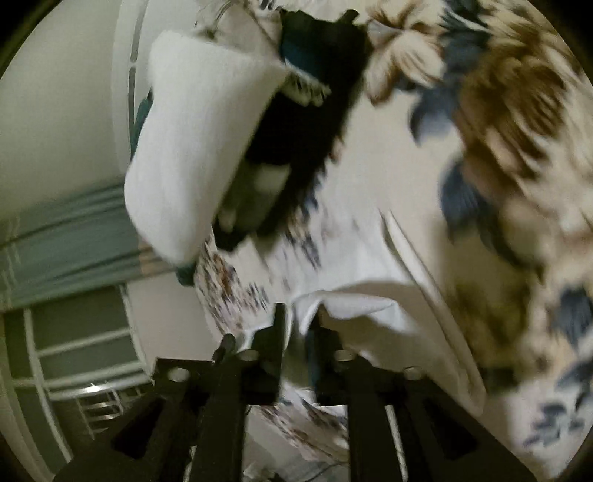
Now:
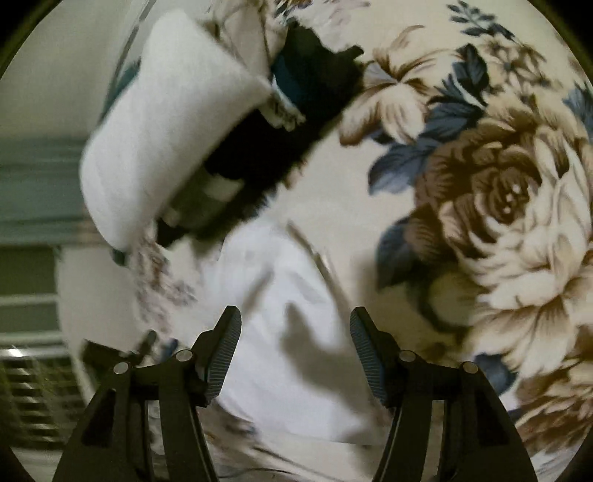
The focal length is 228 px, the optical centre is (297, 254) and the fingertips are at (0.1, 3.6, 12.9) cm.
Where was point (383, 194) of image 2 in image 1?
[429, 141]
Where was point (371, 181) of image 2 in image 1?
[414, 131]
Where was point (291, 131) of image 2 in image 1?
[320, 106]
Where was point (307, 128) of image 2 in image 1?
[334, 100]
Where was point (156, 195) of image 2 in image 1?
[206, 201]
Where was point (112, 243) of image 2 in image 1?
[174, 261]
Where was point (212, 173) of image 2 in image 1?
[256, 165]
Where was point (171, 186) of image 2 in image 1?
[219, 189]
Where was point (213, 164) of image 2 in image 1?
[254, 156]
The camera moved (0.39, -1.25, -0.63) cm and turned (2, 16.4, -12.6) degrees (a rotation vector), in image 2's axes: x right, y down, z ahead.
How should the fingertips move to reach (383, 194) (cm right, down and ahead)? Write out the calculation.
In image 1: (429, 141)
Lens distortion: too large to triangulate
Depth by eye ~ 15.7 cm
Right of the camera ~ 6.4 cm
Down from the camera ~ -4.5 cm
From the fingertips = (right, down, depth) - fingertips = (6.4, -4.5, 15.7) - (0.1, 3.6, 12.9) = (6.3, -8.1, 2.8) cm
Between the fingers? no
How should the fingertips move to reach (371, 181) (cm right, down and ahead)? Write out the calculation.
In image 1: (414, 131)
Lens distortion: too large to triangulate
Depth by eye ~ 16.2 cm
Right of the camera ~ 5.7 cm
Down from the camera ~ -5.6 cm
From the fingertips = (right, down, depth) - fingertips = (5.7, -5.6, 16.2) - (0.1, 3.6, 12.9) = (5.6, -9.2, 3.3) cm
Between the fingers? no
